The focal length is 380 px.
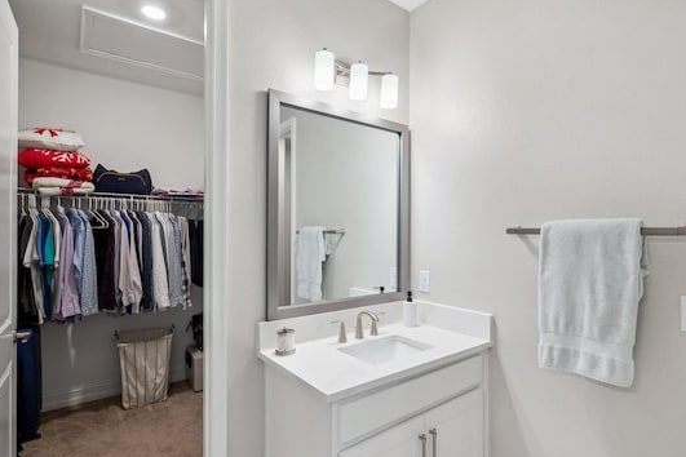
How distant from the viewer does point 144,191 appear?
2.98 meters

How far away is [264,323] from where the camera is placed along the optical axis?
1.58m

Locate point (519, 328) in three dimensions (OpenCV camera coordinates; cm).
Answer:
(77, 43, 162)

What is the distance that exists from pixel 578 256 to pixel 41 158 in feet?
9.90

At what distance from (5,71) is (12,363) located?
3.78 ft

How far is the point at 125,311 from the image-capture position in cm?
266

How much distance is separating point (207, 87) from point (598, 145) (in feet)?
5.00

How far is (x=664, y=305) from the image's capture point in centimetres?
124

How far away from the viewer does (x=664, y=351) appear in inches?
48.9

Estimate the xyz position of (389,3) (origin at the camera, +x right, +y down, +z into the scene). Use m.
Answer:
(0.25, -1.23, 2.06)

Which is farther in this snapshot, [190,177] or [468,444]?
[190,177]

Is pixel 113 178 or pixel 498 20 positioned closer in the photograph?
pixel 498 20

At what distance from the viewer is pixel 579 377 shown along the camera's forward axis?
143cm

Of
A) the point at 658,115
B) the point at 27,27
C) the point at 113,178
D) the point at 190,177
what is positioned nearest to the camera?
the point at 658,115

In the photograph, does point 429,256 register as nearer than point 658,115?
No

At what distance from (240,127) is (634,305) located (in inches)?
61.7

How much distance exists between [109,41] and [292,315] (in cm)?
225

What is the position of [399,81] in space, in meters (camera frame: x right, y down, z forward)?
(0.32, -0.81, 2.09)

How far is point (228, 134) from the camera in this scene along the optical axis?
4.92 feet

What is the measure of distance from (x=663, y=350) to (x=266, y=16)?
1.95 meters

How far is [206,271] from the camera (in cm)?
149

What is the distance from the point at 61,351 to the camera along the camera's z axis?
2.83 m

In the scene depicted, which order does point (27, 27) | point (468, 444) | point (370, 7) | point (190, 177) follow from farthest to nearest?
point (190, 177) → point (27, 27) → point (370, 7) → point (468, 444)
